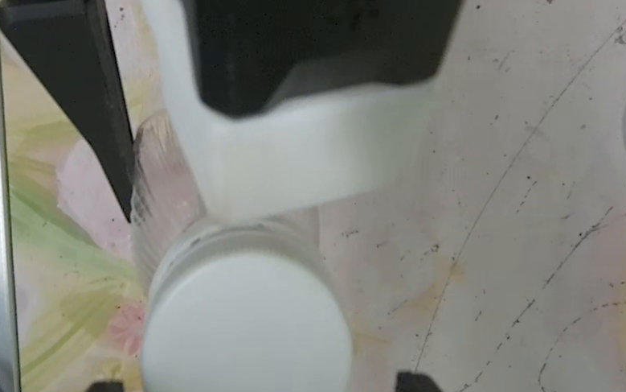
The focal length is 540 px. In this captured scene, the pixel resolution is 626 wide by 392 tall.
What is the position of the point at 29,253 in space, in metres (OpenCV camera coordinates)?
(-0.159, 0.029, 0.294)

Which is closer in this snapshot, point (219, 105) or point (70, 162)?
point (219, 105)

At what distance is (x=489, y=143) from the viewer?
340 mm

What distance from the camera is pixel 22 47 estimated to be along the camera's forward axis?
0.116m

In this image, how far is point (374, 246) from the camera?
340 millimetres

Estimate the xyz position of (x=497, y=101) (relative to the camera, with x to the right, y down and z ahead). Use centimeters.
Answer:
(10.9, -5.6, 33.5)

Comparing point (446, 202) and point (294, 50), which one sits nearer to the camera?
point (294, 50)

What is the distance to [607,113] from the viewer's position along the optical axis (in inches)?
13.91

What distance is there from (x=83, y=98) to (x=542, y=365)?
1.135 ft

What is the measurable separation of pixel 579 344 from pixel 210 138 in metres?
0.384

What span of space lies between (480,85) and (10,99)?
26.9 cm

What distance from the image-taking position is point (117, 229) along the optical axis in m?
0.302

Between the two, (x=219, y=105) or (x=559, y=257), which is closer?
(x=219, y=105)

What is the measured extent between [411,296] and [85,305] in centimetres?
19.3

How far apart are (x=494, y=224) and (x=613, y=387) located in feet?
0.451

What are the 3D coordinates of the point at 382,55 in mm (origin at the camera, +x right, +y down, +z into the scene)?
(7, -14, 58)

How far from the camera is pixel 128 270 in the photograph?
309 millimetres

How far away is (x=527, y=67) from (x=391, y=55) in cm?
30.6

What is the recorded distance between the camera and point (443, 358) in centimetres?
36.8

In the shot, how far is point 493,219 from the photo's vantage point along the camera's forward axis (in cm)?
35.3

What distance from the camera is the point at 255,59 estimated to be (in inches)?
2.09

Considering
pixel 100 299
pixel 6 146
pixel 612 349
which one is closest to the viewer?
pixel 6 146

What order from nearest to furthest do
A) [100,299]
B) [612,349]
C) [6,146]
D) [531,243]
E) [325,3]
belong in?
1. [325,3]
2. [6,146]
3. [100,299]
4. [531,243]
5. [612,349]
